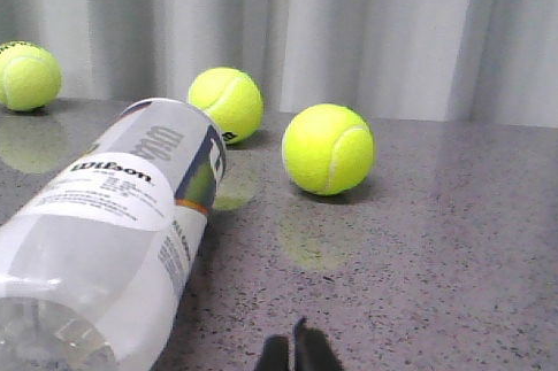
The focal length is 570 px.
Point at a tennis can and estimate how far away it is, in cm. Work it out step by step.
Position in the image: (105, 269)
Edge pixels: (16, 213), (174, 318)
Span in the image = √((174 − 16)² + (318 − 213)²) = 190 px
Actual span ≈ 6.9 cm
Depth = focal length × actual span ÷ span in the image = 570 × 6.9 ÷ 190 = 20.7 cm
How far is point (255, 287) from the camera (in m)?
0.303
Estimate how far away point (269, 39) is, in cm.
64.1
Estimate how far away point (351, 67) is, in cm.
64.8
